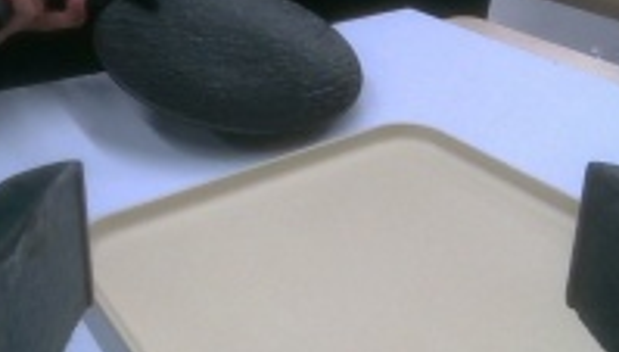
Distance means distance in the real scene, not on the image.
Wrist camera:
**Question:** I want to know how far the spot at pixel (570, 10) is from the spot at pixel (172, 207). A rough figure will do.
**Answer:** 122 cm

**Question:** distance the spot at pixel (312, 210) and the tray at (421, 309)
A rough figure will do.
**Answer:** 10 cm

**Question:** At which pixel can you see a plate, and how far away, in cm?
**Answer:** (225, 57), 51 cm

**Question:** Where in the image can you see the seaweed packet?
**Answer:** I don't see any seaweed packet in this image.

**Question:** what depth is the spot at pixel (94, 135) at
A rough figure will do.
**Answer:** 47 cm

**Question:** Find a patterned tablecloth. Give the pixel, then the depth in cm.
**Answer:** This image doesn't seem to have a patterned tablecloth in it.

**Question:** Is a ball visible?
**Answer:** Nope

